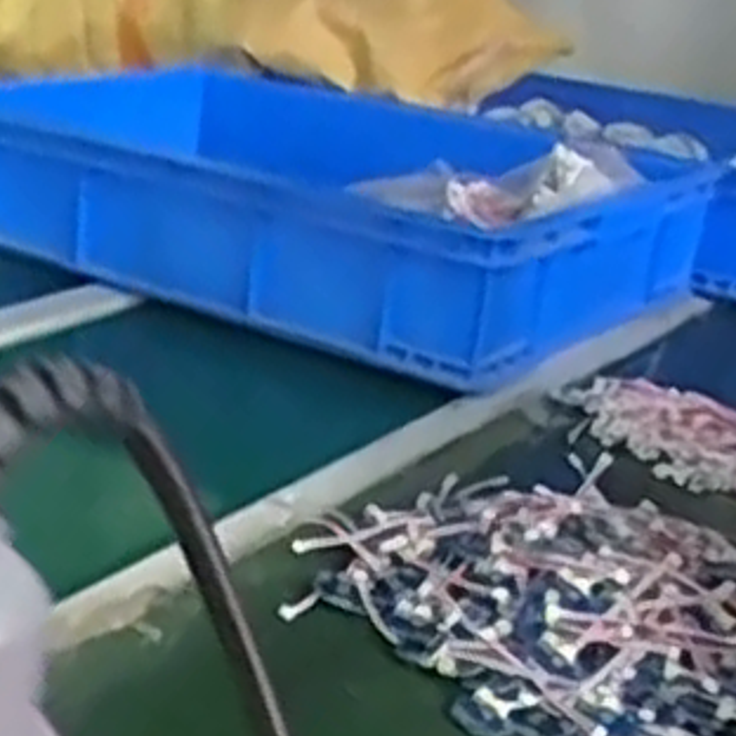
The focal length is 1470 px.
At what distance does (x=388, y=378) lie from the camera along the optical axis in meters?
1.088

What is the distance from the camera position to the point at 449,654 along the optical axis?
686 millimetres

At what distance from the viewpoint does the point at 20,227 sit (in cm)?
123.0

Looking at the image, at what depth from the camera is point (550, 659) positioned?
0.682 m

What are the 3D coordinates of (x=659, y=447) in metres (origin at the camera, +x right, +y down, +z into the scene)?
(0.193, 0.053, 0.998)

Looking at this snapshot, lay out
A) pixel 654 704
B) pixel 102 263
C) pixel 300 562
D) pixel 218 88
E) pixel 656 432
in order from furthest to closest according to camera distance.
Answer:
pixel 218 88, pixel 102 263, pixel 656 432, pixel 300 562, pixel 654 704

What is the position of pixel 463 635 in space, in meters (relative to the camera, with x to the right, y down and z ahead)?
(0.045, 0.127, 0.697)

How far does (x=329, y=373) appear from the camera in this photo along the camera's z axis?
1119mm

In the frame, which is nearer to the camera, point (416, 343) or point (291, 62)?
point (416, 343)

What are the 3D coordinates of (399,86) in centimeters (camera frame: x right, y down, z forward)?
(3.5, -32.1, 170.1)

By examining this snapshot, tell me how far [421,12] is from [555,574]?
3.464 ft

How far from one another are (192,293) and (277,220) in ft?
0.336

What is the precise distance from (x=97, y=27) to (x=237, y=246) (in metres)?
0.786

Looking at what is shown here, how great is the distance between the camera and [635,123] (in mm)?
1743

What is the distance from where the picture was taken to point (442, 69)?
1.689m

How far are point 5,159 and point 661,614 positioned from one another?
0.741m

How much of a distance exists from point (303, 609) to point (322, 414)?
43.6 centimetres

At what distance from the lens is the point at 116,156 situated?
1.161 meters

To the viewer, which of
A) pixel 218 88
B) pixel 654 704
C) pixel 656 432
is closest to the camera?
pixel 654 704

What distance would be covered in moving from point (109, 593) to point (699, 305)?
80.5 centimetres

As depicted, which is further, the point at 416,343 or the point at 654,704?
the point at 416,343

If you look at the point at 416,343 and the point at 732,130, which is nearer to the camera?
the point at 416,343

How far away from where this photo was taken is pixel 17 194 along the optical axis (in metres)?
1.221
